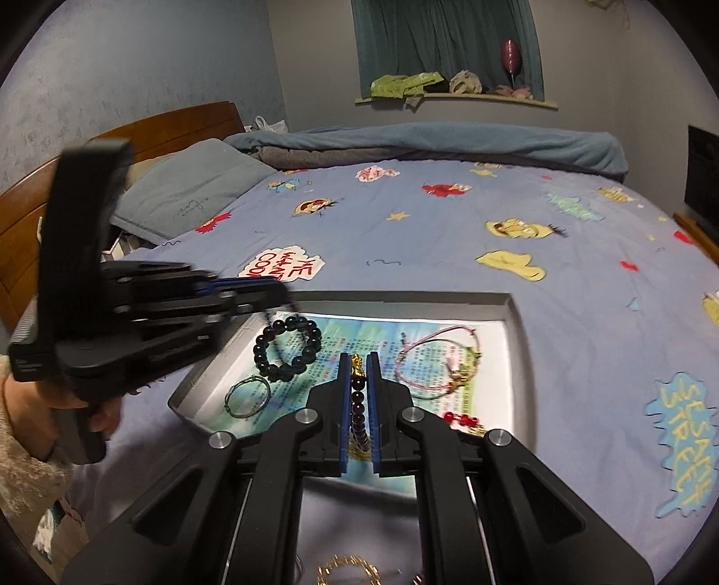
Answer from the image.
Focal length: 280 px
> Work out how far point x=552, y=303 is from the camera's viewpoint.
approximately 10.2 in
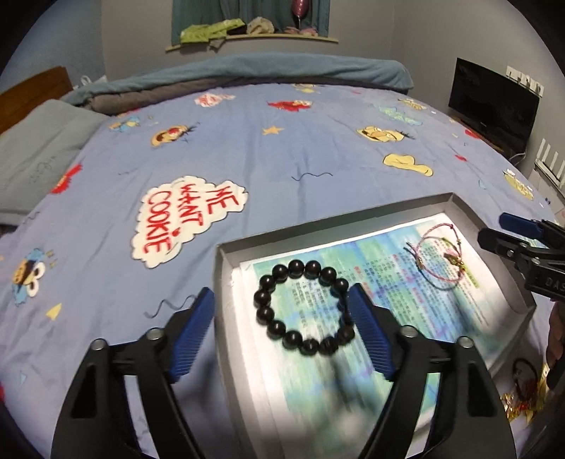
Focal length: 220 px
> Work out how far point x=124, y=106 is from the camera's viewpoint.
approximately 25.3 in
